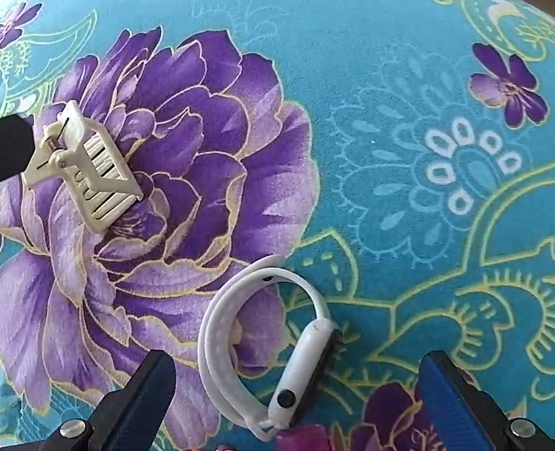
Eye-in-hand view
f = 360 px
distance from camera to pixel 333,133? Approximately 14.7 cm
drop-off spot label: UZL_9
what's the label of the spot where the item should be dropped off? the drop-off spot is labelled UZL_9.
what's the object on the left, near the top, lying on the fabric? a cream-coloured hair claw clip
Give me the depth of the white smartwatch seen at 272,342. Approximately 13.3 cm
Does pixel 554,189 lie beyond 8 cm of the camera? Yes
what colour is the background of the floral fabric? it's a teal blue.
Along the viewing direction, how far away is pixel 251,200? Approximately 14.7 cm
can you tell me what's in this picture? a white wristband with a dark face and a cream claw clip are lying on a teal fabric with purple flowers, with dark gripper fingers at the edges.
